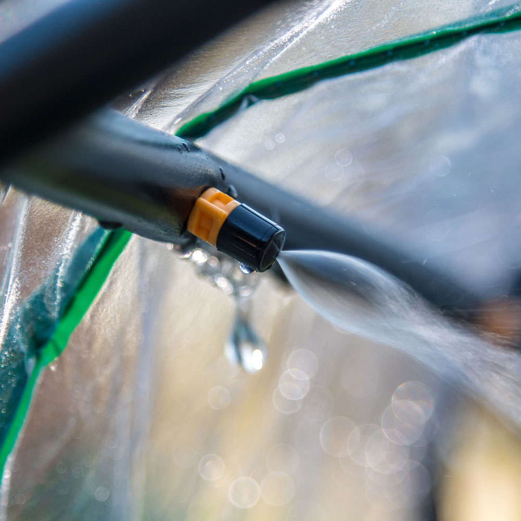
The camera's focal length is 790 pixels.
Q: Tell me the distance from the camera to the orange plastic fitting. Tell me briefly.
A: About 15.5 cm.
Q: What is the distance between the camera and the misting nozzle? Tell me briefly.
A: Close to 15.3 cm.
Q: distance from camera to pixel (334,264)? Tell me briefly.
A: Close to 18.0 cm.
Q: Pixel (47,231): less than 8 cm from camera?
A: no
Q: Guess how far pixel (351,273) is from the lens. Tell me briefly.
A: Maybe 17.9 cm.
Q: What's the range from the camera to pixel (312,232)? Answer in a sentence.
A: The depth is 18.2 cm.
